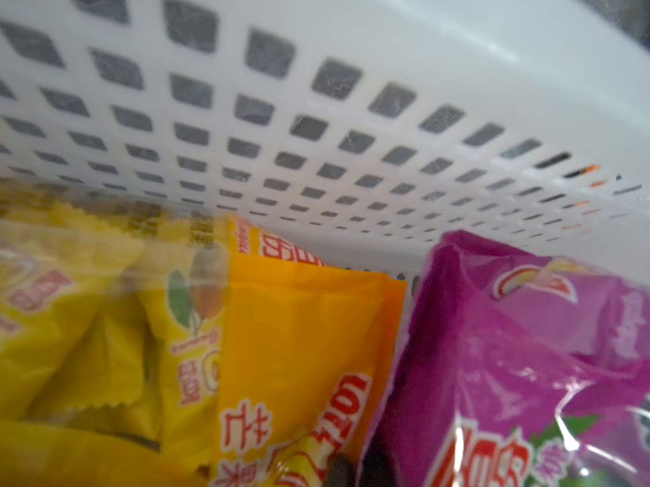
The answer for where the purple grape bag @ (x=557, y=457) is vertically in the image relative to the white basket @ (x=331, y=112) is down.
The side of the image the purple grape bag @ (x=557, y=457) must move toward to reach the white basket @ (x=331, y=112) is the left.
